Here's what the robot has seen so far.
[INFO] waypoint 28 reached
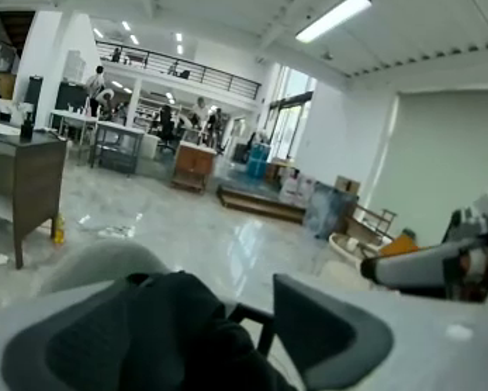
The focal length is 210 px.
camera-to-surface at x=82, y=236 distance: 1.31 m
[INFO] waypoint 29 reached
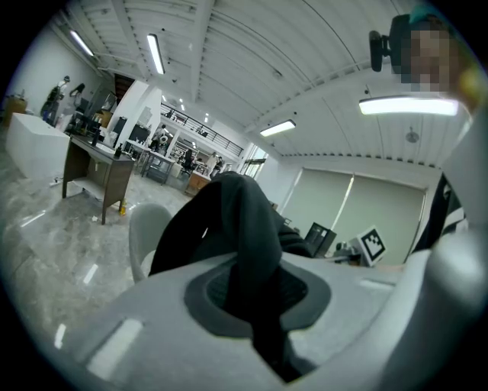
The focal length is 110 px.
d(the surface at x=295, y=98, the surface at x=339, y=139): 1.37 m
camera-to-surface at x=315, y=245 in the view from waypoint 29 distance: 1.81 m
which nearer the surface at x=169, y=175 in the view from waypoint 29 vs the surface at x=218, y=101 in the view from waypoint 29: The surface at x=218, y=101 in the view from waypoint 29
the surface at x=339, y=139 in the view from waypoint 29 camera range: 2.05 m
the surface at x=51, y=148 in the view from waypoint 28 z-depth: 0.87 m
